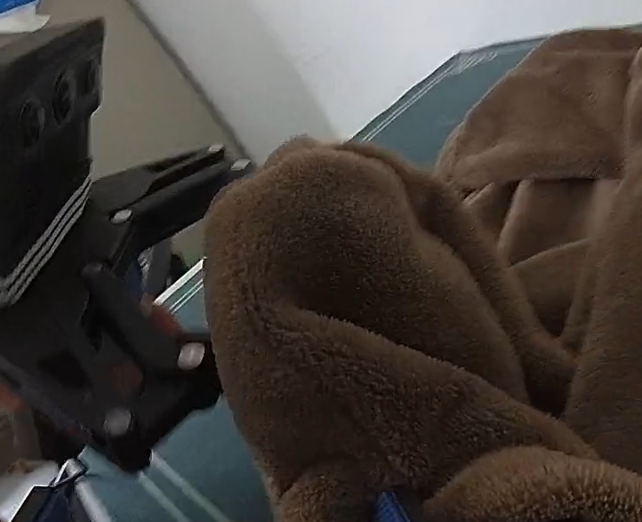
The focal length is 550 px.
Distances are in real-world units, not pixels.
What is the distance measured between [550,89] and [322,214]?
253mm

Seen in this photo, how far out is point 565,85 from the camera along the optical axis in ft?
0.995

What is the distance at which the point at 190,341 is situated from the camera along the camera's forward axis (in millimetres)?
165

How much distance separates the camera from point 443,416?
0.380 ft

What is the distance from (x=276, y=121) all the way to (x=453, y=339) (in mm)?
1100

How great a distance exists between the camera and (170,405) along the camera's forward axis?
0.494 ft

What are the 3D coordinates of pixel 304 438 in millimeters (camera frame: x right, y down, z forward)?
(-3, 39, 117)

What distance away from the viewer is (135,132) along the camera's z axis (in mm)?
1204

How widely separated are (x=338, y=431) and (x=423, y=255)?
0.048 m

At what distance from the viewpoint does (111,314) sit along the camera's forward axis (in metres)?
0.164

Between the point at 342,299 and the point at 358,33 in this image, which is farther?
the point at 358,33

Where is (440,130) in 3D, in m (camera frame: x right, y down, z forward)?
(0.124, -0.134, 0.540)

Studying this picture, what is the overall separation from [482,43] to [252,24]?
46.7 centimetres

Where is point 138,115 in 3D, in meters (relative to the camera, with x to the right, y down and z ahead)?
(-0.411, -0.351, 1.203)

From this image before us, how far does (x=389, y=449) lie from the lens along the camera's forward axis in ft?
0.379

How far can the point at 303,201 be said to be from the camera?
0.125 meters

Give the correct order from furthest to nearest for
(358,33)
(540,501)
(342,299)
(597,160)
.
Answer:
(358,33) > (597,160) > (342,299) > (540,501)

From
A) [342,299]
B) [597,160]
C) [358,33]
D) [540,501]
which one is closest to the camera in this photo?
[540,501]

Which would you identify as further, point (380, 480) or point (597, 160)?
point (597, 160)

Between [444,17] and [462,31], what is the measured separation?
1.34 inches

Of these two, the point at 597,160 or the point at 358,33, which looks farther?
the point at 358,33

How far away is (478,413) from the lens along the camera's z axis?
11.6 centimetres
